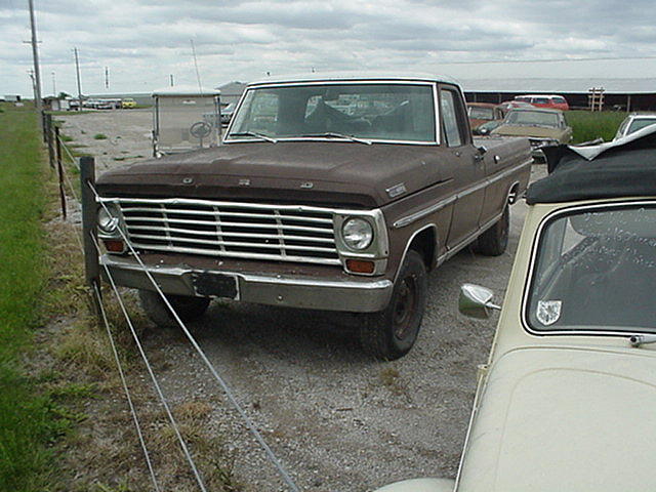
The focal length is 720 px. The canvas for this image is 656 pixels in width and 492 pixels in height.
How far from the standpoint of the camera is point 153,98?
13.1 meters

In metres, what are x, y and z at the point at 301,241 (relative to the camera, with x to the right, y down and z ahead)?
(-0.16, -0.03, 4.46)

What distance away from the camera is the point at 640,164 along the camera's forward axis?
2693mm

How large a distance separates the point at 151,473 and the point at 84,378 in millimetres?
1548

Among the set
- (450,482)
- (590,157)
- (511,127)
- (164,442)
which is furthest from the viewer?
(511,127)

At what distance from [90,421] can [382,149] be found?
110 inches

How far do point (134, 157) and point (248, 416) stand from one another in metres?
16.2

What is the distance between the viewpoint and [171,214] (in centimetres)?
484

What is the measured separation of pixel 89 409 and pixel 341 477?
5.29 feet

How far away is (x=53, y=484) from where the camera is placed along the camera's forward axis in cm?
340

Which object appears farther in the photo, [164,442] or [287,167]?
[287,167]

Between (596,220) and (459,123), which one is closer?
(596,220)

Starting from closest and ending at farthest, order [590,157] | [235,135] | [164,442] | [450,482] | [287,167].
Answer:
1. [450,482]
2. [590,157]
3. [164,442]
4. [287,167]
5. [235,135]

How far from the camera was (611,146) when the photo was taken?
2.98 m

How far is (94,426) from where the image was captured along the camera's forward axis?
3.97 meters

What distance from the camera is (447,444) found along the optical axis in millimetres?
3836

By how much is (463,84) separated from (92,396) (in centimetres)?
5782

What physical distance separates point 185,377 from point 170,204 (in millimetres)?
1149

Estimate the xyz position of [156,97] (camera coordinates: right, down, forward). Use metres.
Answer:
(-3.13, -2.70, 13.05)

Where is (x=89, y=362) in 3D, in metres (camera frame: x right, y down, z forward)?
(-1.58, 0.77, 4.73)

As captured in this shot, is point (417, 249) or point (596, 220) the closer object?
point (596, 220)

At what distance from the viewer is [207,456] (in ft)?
11.9

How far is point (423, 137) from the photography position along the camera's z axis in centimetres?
570
